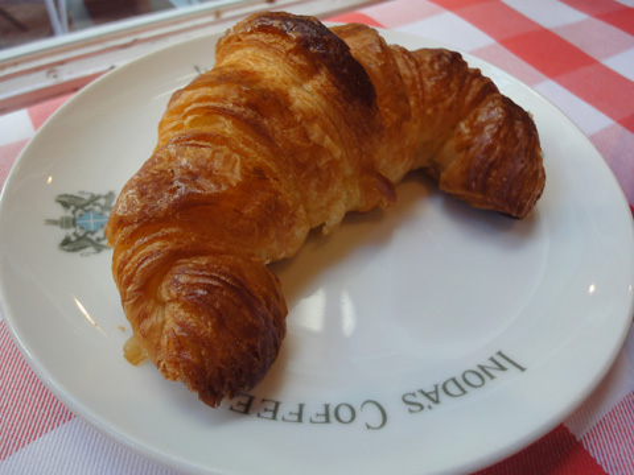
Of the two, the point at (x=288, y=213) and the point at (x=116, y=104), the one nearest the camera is the point at (x=288, y=213).
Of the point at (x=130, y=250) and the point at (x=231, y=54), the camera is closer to the point at (x=130, y=250).
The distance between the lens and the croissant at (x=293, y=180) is 22.6 centimetres.
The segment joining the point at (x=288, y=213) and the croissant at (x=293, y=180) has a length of 1.0 centimetres.
